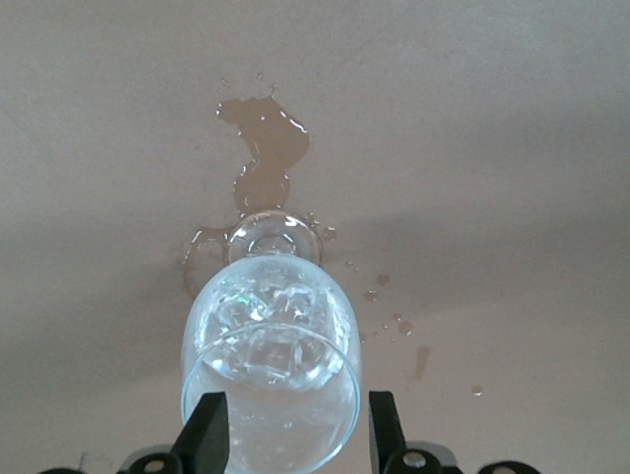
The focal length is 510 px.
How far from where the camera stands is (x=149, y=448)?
39.4cm

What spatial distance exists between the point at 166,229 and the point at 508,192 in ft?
0.82

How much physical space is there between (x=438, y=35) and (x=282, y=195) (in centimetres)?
15.3

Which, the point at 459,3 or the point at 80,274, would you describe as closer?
the point at 459,3

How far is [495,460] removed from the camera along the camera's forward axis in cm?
42.3

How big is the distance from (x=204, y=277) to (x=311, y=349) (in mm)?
199

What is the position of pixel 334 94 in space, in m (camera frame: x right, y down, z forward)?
(0.013, -0.097, 0.344)

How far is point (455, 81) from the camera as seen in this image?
0.35 m

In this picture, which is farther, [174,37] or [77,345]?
[77,345]

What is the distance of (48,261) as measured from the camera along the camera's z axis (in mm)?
357

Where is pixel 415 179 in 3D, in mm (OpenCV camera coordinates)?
(72, -41, 362)

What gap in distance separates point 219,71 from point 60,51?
0.10 metres

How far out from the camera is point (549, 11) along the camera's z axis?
341 millimetres

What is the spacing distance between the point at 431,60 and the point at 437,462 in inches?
11.48

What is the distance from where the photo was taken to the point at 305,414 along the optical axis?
18.1 cm

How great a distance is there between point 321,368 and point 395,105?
22.2 cm

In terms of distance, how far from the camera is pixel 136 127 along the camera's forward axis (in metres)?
0.34

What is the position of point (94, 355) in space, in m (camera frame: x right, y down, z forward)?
(-0.162, 0.087, 0.376)

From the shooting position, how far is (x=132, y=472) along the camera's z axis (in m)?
0.11

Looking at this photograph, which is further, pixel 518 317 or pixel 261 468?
pixel 518 317

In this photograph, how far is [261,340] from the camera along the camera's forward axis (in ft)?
0.62

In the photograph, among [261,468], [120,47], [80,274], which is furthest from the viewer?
[80,274]

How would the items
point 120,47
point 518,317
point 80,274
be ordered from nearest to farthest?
point 120,47
point 80,274
point 518,317
